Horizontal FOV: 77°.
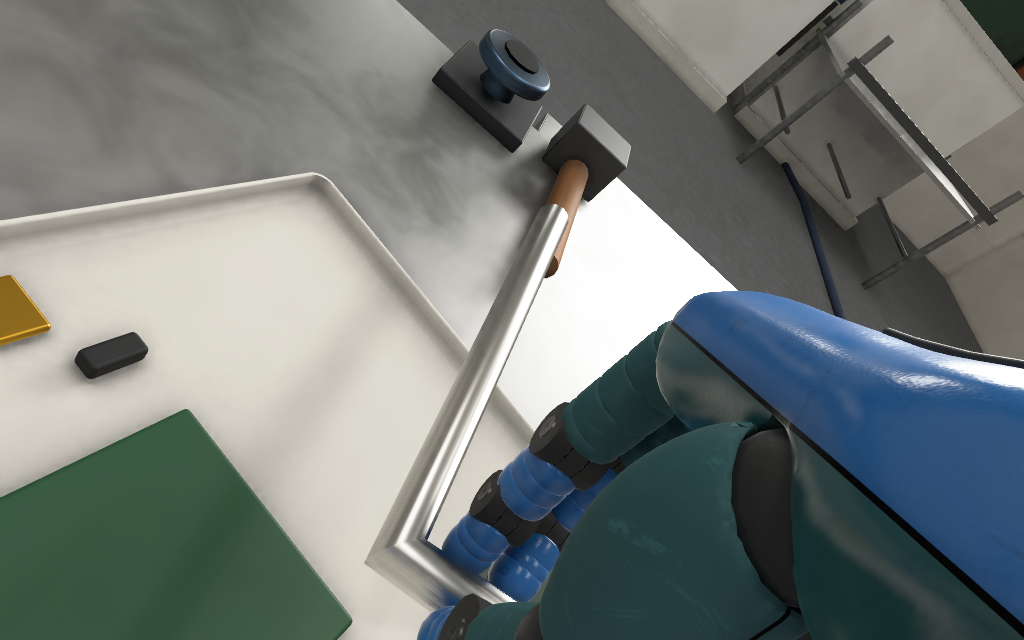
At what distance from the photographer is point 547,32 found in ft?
11.19

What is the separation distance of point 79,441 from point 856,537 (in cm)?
23.5

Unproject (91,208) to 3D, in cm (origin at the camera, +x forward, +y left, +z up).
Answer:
(25.6, 16.6, 4.4)

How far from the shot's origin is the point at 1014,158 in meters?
6.80

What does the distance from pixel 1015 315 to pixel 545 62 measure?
618.5 centimetres

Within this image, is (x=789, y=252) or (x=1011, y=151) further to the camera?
(x=1011, y=151)

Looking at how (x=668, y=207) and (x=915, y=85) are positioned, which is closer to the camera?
(x=668, y=207)

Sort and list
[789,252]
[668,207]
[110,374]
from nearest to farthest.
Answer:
[110,374] → [668,207] → [789,252]

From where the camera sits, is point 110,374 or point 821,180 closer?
point 110,374

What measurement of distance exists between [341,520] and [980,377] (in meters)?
0.24

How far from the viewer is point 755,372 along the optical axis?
0.10 metres

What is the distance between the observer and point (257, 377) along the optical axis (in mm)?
276

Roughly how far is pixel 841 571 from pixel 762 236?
4151 millimetres

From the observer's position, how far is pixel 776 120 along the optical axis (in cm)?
515.5

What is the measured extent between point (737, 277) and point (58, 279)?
3.29m

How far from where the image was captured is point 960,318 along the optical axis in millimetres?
6913

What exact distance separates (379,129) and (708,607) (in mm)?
426

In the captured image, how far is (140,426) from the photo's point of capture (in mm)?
232

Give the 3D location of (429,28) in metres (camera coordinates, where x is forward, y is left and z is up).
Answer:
(2.550, 0.324, 1.143)

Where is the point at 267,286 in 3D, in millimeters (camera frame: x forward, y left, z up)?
(309, 116, 16)

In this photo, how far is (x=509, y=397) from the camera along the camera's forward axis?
1.280ft

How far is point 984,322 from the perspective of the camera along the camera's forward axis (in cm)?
687.4

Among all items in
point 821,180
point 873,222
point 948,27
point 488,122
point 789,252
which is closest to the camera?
point 488,122
